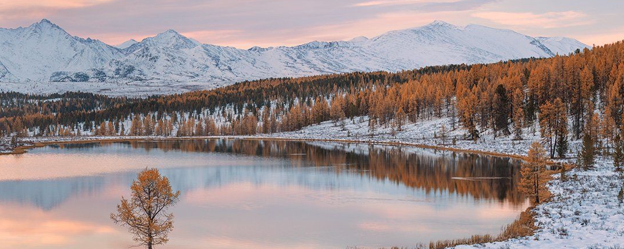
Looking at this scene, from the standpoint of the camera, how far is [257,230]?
38.1m

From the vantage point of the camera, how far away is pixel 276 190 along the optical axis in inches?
2337

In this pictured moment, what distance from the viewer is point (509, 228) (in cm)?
3538

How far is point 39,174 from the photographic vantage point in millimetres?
70934

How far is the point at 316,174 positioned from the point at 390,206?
88.7ft

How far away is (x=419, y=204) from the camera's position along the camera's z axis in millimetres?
48998

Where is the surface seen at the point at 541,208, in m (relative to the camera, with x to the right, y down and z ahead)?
(15.31, 5.68, 41.57)

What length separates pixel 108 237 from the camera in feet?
114

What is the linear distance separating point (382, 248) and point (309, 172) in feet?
150

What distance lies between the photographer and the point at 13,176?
68437 mm

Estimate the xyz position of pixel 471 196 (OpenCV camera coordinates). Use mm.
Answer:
(13726, 6334, 53248)

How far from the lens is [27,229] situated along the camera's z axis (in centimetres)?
3650

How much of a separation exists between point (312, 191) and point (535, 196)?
19.8m

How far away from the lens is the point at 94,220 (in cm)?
4027

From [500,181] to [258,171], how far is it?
3058 cm

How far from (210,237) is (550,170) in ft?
174

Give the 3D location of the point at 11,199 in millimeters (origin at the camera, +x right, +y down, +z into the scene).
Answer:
(-25946, 6462, 49140)

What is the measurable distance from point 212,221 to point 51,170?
148ft
